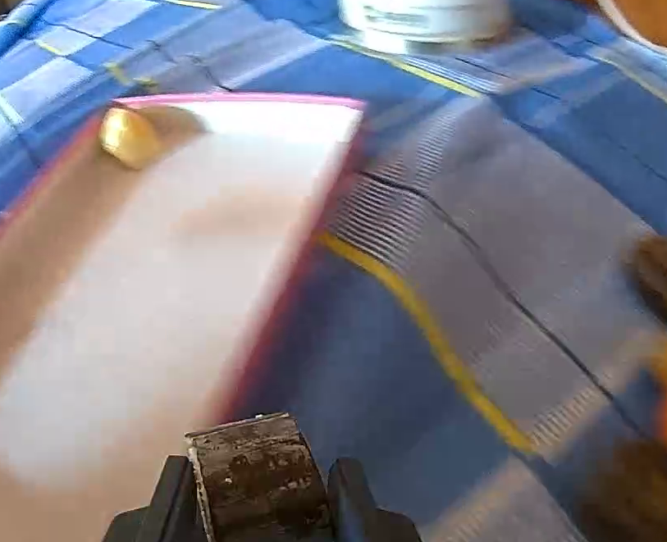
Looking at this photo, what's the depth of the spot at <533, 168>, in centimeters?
27.5

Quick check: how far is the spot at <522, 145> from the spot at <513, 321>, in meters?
0.127

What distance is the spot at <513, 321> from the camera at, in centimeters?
21.6

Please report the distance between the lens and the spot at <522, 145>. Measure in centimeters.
28.8

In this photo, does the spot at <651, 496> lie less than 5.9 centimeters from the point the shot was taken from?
Nope

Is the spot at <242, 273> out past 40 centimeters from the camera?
Nope

